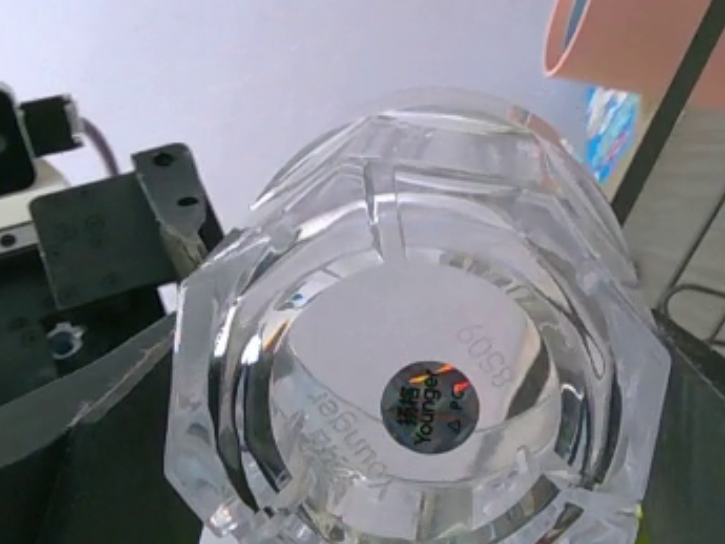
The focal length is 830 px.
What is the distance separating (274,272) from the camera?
0.348ft

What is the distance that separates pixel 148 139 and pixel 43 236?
1.668ft

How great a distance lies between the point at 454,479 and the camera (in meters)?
0.11

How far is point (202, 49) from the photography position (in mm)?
773

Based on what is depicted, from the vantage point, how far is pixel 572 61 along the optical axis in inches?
17.14

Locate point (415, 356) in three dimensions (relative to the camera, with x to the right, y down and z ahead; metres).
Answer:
(0.007, 0.011, 0.107)

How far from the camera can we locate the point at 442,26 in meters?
0.77

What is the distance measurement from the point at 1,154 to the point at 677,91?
0.26 meters

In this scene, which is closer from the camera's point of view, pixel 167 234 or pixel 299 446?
pixel 299 446

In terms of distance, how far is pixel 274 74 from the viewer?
2.553ft

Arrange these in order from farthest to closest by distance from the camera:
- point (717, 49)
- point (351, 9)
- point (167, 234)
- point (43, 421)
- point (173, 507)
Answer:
point (351, 9) > point (717, 49) > point (167, 234) > point (173, 507) > point (43, 421)

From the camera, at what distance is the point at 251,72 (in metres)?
0.78

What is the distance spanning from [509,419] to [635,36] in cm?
36.7

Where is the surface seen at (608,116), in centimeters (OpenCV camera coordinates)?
(20.3, -12.9, 65.9)

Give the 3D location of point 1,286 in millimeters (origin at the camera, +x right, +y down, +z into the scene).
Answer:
(-124, 5, 297)

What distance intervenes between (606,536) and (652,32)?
371mm

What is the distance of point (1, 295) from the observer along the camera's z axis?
0.969 feet

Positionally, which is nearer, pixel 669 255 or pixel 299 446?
pixel 299 446

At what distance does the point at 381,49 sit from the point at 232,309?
2.308 feet

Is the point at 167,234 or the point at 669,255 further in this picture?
the point at 669,255

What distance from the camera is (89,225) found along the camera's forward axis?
0.985 ft

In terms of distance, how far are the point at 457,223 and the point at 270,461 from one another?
0.132 feet

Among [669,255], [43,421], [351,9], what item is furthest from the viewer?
[351,9]
